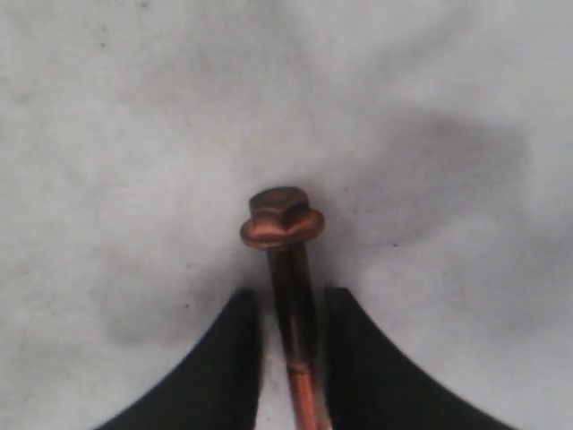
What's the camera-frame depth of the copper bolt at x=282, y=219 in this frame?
About 3.9 inches.
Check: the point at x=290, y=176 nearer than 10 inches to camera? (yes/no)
Yes.
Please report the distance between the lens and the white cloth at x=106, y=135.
About 4.0 inches.
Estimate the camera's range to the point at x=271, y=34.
About 3.9 inches.
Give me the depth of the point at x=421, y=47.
About 4.2 inches.
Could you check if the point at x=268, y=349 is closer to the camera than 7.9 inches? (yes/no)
Yes.
